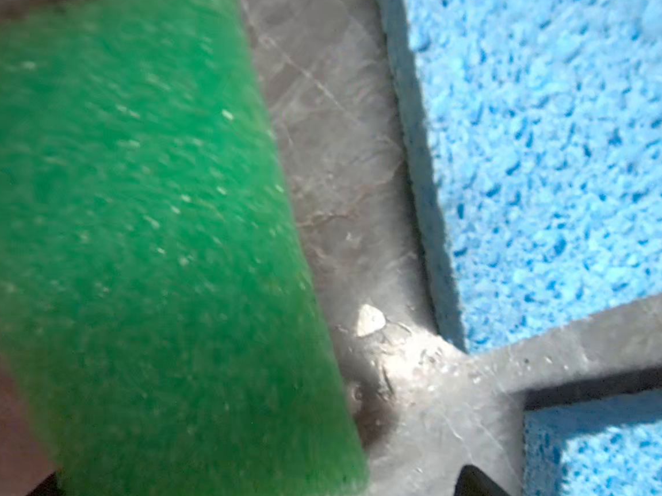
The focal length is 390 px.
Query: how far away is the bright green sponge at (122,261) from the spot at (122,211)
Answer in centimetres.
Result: They're about 1.0 centimetres apart.
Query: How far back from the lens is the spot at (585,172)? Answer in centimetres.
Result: 11.0 centimetres, roughly.
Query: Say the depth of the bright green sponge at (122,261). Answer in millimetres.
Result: About 75 millimetres from the camera.
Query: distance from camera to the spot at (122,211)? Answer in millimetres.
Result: About 74 millimetres from the camera.
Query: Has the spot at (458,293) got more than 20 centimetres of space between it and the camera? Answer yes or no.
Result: No.
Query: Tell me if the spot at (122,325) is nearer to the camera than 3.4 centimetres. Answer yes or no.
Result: No.
